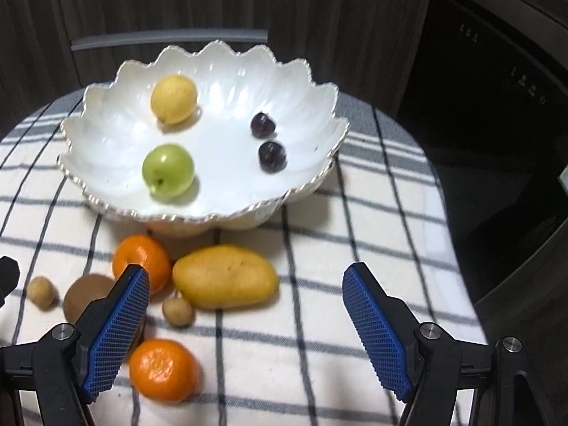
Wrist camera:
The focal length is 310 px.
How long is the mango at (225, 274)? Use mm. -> About 73mm.
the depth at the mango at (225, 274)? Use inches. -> About 8.4in.
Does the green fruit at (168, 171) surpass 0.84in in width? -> Yes.
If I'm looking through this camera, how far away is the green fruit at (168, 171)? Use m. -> About 0.265m.
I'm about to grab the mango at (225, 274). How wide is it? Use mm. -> About 47mm.
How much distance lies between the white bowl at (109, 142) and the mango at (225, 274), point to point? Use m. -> About 0.210m.
